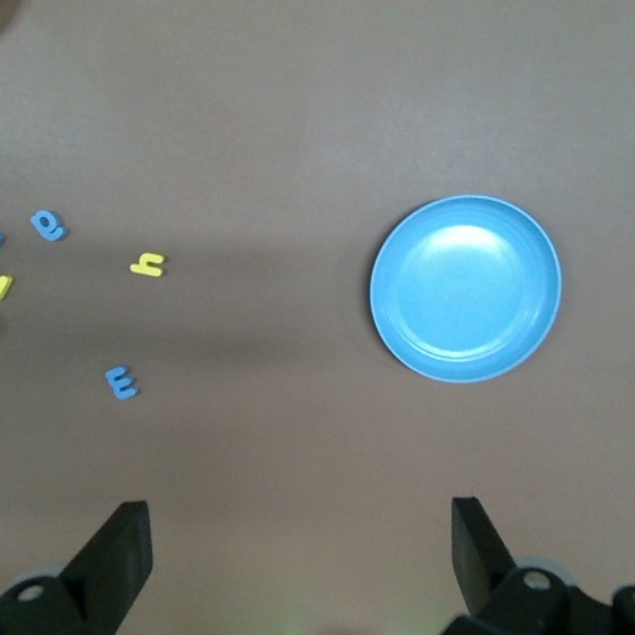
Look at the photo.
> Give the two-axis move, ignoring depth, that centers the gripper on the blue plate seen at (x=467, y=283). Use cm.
15.4 right, 5.3 up
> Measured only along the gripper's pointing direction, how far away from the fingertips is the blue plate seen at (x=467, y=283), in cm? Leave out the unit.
38.8
